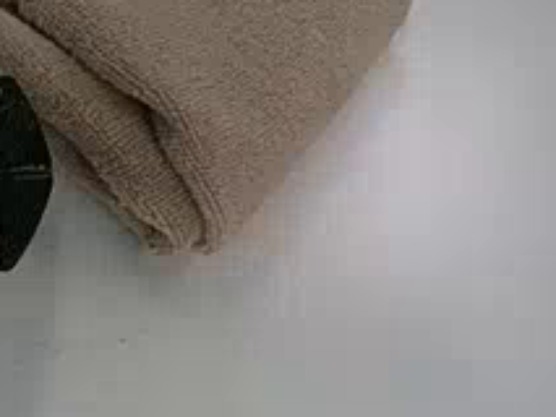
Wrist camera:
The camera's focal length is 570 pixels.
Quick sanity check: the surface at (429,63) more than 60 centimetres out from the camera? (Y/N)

N

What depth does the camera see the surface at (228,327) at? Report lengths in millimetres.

215 millimetres

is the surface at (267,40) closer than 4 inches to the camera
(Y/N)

N

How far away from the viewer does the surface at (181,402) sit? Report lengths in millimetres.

199 millimetres

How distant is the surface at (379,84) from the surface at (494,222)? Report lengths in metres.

0.092 metres

